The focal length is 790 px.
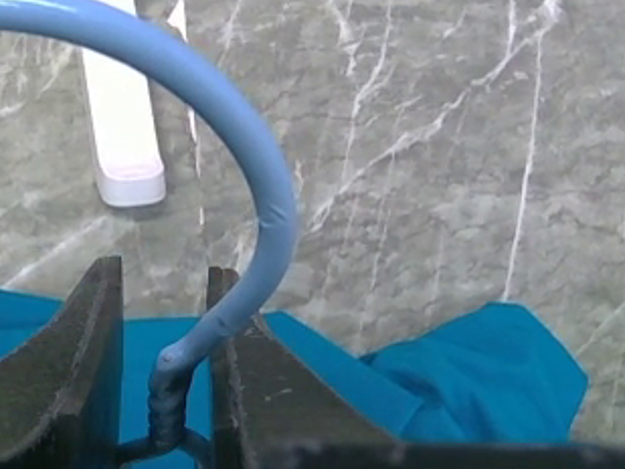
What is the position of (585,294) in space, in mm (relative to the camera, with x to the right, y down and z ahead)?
(148, 32, 459)

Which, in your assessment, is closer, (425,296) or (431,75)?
(425,296)

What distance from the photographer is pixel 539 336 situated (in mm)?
401

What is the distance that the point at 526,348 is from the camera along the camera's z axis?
0.39 m

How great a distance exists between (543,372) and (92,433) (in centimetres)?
33.2

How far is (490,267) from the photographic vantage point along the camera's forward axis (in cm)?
44.0

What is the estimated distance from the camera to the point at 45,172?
1.188 feet

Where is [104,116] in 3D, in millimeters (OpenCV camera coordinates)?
(-97, -55, 357)

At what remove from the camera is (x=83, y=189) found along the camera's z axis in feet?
1.21

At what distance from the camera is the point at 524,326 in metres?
0.40

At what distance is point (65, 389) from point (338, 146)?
0.34 m

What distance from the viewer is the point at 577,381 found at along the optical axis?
40.4 centimetres

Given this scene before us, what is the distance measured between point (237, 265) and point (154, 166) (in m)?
0.07

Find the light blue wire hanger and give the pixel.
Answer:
(71, 21)

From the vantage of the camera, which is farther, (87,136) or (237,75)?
(237,75)

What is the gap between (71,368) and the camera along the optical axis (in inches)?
3.60

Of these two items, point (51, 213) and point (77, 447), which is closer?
point (77, 447)

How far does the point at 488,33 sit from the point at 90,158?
24.7cm
